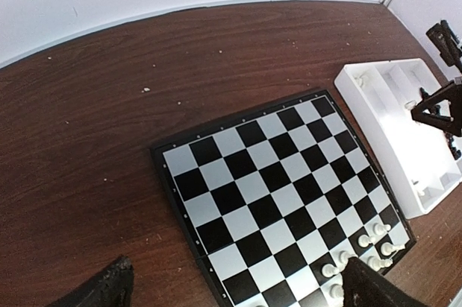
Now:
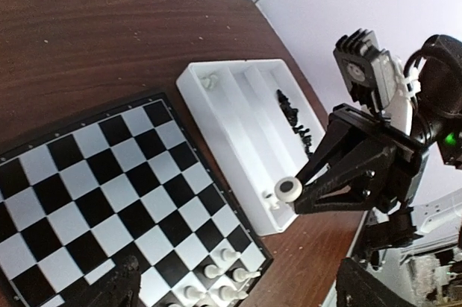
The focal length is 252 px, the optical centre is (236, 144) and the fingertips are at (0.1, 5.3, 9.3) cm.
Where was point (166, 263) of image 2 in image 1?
[328, 228]
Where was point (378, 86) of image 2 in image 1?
out of view
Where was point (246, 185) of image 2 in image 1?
[398, 171]
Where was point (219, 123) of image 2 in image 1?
[374, 115]
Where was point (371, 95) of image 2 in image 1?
out of view
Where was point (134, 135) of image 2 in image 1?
[306, 123]
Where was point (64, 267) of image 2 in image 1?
[244, 221]
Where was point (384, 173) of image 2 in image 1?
out of view
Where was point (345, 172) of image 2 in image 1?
out of view
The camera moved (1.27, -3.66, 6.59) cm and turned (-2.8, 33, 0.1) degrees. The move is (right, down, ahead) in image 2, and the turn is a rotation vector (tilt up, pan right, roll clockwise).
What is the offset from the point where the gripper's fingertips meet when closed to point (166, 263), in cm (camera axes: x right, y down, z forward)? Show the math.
Same point in image 1: (328, 228)
Lens distortion: too large to triangulate
Depth by eye: about 23.3 cm
Right of the camera: about -7.3 cm
Down from the camera: about 12.4 cm
Offset = (right, down, depth) - fingertips = (-7.3, 12.4, 23.3) - (0.1, 5.3, 9.3) = (-7.4, 7.1, 14.0) cm
Between the fingers? no
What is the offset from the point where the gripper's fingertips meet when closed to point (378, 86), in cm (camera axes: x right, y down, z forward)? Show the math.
Same point in image 1: out of view, so can't triangulate
Depth by eye: about 14.1 cm
Right of the camera: about 9.1 cm
Down from the camera: about -3.7 cm
Offset = (right, down, depth) - fingertips = (9.1, -3.7, 14.1) - (0.1, 5.3, 9.3) = (9.0, -9.0, 4.8) cm
Between the fingers? no
